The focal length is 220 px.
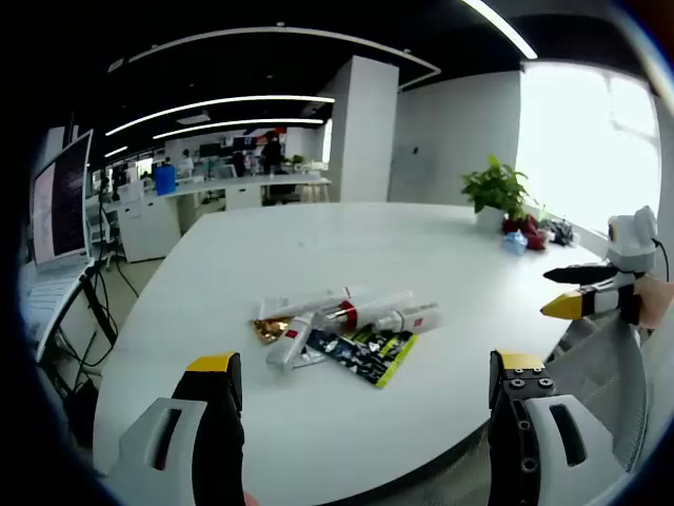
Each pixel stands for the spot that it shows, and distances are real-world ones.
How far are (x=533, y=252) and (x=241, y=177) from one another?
11.612 ft

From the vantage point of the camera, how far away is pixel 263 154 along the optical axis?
3500mm

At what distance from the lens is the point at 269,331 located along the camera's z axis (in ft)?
1.00

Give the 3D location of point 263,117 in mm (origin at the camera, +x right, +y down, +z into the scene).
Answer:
(-2501, -3714, 4570)

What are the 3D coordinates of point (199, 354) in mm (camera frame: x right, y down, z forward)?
(-232, 138, 239)

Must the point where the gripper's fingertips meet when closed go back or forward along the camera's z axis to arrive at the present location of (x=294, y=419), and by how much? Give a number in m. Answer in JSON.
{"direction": "forward", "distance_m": 0.065}

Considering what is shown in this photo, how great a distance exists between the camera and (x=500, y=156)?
1.86 meters

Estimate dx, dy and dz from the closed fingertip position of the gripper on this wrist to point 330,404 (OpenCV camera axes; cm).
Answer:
(-3.1, 11.4, 9.0)

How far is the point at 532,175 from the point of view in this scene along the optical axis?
1.61 meters

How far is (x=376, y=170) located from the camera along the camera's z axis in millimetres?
2815

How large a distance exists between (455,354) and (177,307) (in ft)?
1.63

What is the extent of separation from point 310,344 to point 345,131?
2.71 meters

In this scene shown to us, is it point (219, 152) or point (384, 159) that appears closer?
point (384, 159)

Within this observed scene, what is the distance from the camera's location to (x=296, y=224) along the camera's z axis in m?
0.81

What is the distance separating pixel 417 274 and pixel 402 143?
132.35 inches

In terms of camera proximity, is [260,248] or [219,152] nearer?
[260,248]

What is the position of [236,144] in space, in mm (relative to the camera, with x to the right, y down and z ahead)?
(-2646, -2465, 3797)

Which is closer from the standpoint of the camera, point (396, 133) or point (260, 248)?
point (260, 248)

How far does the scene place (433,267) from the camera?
1.828ft

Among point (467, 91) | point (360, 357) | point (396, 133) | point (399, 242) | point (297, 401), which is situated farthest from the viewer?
point (396, 133)

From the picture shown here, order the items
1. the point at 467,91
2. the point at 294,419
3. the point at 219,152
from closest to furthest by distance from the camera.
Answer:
the point at 294,419 < the point at 467,91 < the point at 219,152

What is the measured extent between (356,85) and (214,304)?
2864 millimetres

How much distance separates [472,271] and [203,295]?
2.128 feet

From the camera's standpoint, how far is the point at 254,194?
2.09 metres

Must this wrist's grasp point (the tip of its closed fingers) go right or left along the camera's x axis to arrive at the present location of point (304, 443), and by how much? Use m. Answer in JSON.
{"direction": "left", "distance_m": 0.053}

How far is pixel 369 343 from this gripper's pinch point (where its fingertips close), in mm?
193

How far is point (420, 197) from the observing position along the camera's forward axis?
10.115 ft
